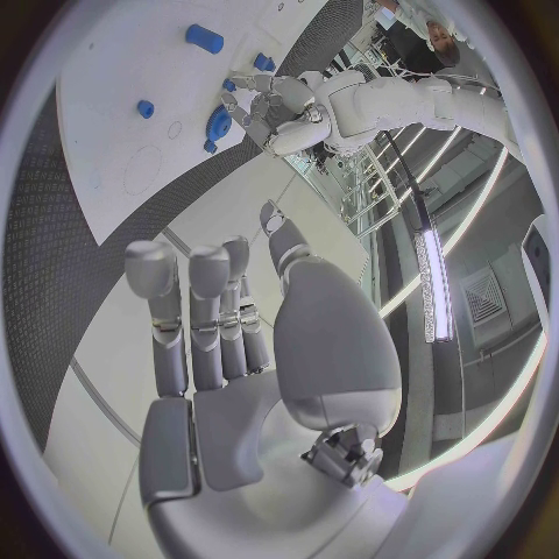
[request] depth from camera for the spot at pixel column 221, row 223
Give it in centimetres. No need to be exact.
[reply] 107
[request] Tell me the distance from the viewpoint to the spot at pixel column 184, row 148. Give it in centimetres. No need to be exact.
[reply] 20
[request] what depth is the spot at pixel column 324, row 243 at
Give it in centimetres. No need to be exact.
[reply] 117
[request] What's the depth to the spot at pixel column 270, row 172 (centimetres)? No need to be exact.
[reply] 111
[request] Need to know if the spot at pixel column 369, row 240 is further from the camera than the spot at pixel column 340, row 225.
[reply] Yes
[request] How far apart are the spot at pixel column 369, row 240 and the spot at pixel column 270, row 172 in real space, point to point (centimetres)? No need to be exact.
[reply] 190
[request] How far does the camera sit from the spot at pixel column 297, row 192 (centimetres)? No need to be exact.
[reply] 114
